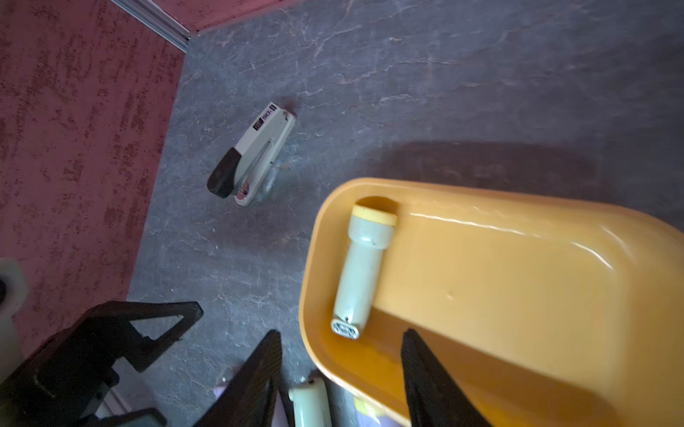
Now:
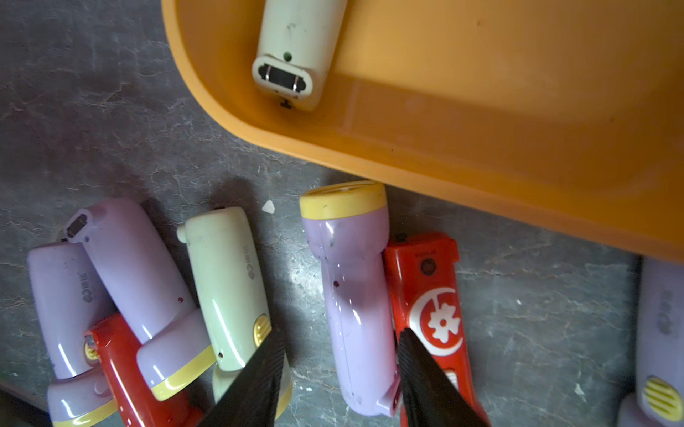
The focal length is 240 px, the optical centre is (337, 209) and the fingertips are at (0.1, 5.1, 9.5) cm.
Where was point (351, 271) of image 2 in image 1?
out of view
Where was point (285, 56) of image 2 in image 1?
[345, 318]
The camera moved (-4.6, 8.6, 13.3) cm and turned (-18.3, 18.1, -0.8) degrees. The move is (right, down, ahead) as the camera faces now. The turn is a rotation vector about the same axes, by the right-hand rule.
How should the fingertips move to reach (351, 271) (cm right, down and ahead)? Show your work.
Same point in image 1: out of view, so can't triangulate
Depth by eye ≈ 11.8 cm
Right of the camera = (x − centre x) × depth ÷ focal length = (351 − 337) × 11.8 ÷ 240 = 0.7 cm
Down from the camera = (y − centre y) × depth ÷ focal length = (271 − 209) × 11.8 ÷ 240 = 3.0 cm
Offset = (right, down, depth) − fingertips = (0.7, 3.0, 11.8) − (0.1, 5.1, 9.5) = (0.6, -2.1, 2.3) cm
Would closing now pinch that exact spot? no
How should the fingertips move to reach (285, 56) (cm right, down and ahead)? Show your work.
Same point in image 1: (345, 318)
Lens distortion: small, but non-square pixels can throw off triangulation
Depth by eye ≈ 11.0 cm
Right of the camera ≈ -2.4 cm
Down from the camera ≈ -6.5 cm
Offset = (right, down, depth) − fingertips = (-2.4, -6.5, 11.0) − (0.1, 5.1, 9.5) = (-2.5, -11.6, 1.5) cm
Would closing now pinch that exact spot? no
